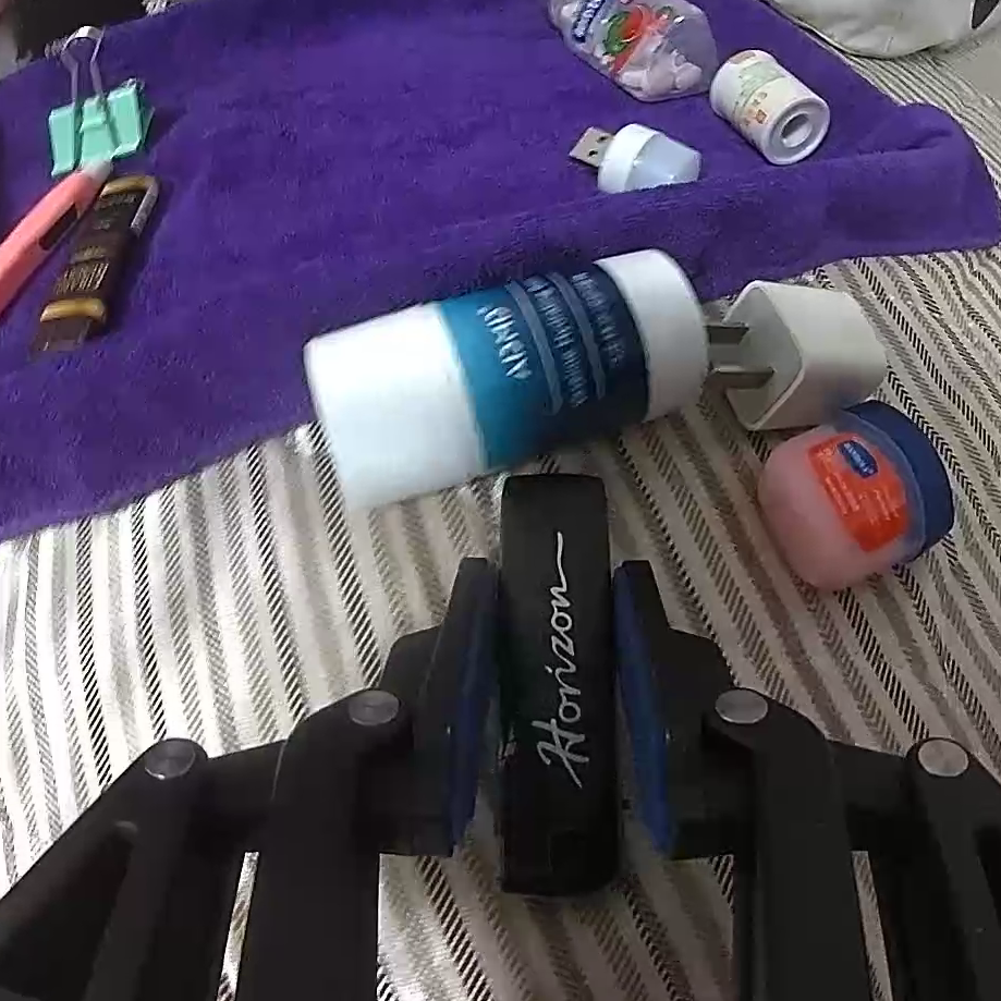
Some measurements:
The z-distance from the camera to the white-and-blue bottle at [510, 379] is 5 in.
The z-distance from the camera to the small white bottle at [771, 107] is 7 in.
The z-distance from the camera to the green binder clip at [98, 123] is 7 in.
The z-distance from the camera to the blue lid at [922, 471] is 5 in.
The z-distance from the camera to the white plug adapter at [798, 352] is 5 in.
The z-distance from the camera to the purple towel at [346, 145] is 8 in.
